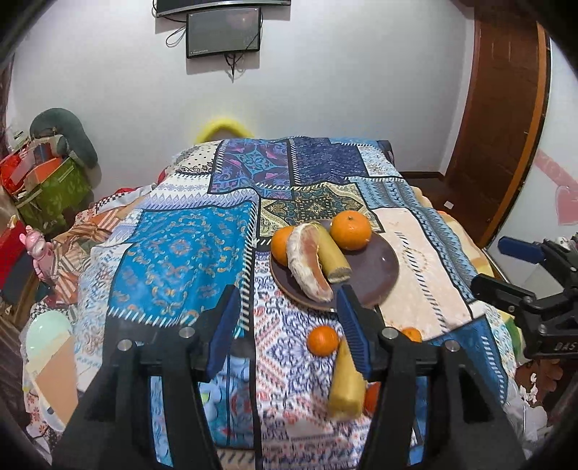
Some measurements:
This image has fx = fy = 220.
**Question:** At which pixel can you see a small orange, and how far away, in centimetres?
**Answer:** <323, 340>, 22 cm

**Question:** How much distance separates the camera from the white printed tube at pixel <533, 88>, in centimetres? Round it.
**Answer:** not in the image

